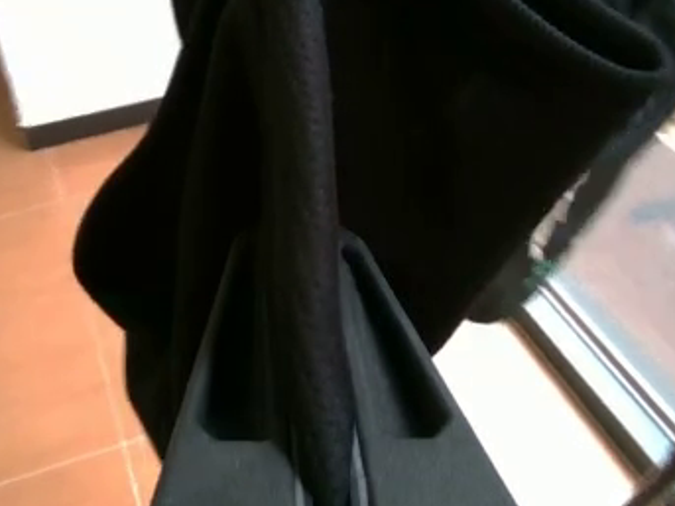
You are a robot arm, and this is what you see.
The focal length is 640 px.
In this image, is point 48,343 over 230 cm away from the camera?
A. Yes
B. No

B

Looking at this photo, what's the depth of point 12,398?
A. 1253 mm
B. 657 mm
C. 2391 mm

A

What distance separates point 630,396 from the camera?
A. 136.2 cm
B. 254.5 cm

A

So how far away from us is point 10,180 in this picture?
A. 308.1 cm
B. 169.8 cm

B

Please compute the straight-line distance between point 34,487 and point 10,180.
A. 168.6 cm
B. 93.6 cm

B

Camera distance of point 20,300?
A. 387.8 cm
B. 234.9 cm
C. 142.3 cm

C

